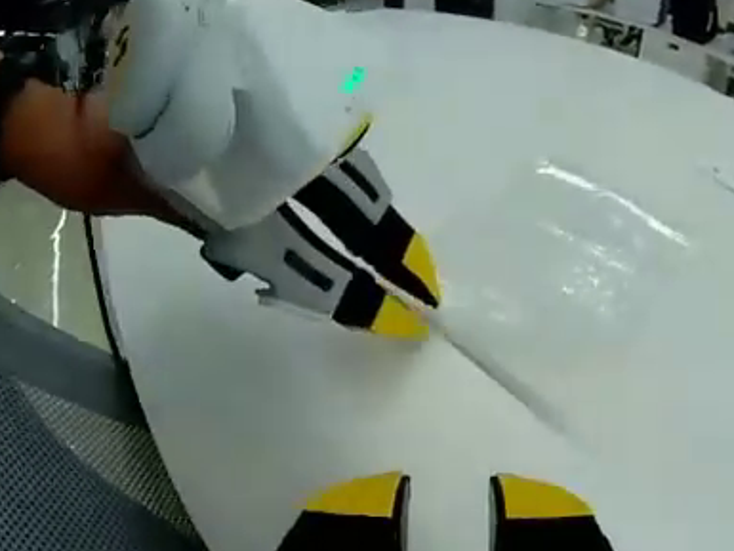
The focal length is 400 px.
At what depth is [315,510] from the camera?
0.08 metres

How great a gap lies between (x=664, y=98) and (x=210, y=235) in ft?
2.57

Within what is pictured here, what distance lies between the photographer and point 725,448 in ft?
0.46

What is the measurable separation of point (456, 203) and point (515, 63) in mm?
528

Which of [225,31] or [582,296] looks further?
[582,296]

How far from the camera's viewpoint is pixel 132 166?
13.7 cm

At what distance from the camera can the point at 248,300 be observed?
0.883ft

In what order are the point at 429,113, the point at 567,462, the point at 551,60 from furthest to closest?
the point at 551,60, the point at 429,113, the point at 567,462

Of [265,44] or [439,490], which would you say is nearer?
[265,44]

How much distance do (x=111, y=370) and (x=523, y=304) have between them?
28.6 cm

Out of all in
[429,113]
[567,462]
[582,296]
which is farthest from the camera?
[429,113]

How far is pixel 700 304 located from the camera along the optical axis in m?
0.22

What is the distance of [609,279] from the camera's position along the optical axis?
246 mm

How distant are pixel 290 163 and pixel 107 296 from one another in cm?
28.6

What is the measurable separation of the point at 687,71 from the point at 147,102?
90.13 inches

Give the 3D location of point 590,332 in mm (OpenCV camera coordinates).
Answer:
(135, 36, 217)

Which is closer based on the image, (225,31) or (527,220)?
(225,31)

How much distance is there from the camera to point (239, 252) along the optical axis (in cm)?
15.3

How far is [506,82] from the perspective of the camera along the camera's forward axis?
57.3cm

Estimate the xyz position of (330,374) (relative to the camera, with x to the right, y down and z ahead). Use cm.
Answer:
(-2.1, 5.5, 22.0)

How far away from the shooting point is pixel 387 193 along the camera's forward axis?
204mm

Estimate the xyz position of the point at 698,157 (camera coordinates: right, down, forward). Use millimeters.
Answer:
(420, -159, 372)

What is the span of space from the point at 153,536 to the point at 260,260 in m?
0.17
